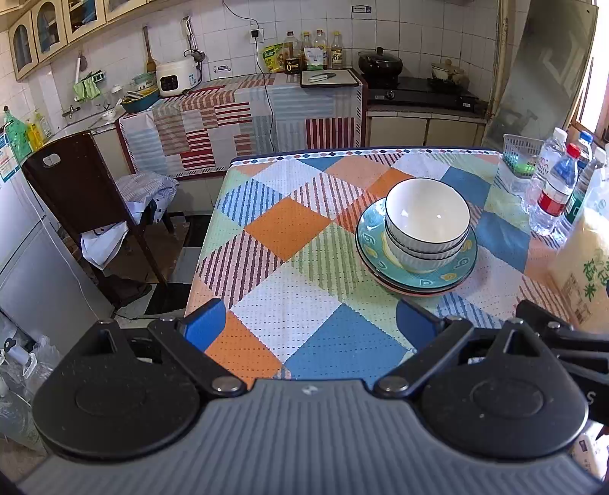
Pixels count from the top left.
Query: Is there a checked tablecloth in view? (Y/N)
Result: Y
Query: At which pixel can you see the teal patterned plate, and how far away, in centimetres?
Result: (449, 275), 38.0 cm
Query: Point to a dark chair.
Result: (76, 198)
